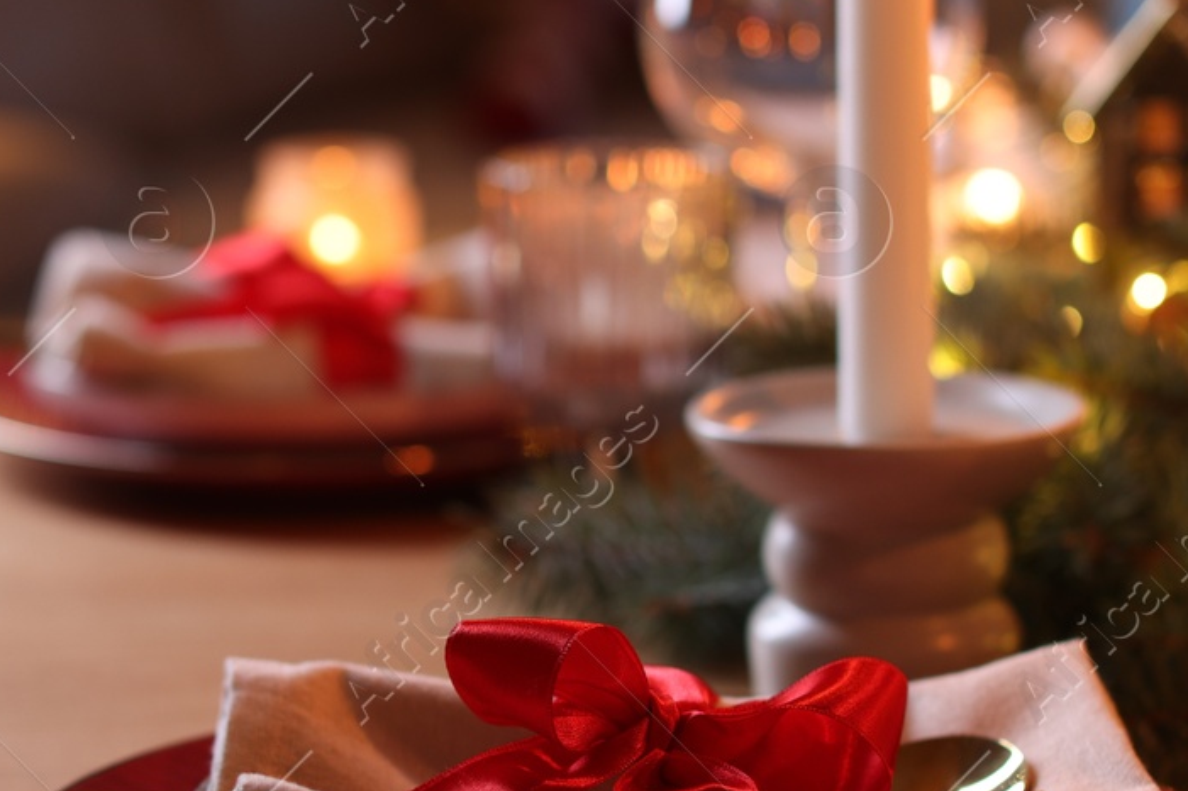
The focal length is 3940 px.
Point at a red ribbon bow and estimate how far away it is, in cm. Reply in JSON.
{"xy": [660, 764], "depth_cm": 84.6}
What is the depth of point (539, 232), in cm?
127.2
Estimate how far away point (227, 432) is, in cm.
135.2
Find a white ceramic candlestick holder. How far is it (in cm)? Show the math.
Location: (883, 517)
Endpoints: (761, 551), (1088, 412)
Size in the image = √((1088 − 761)² + (551 − 412)²) = 355 px
Real size ≈ 9.2 cm
Distance from the camera = focal length × real size ÷ size in the image = 3940 × 9.2 ÷ 355 = 102.1 cm
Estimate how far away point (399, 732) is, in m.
0.910
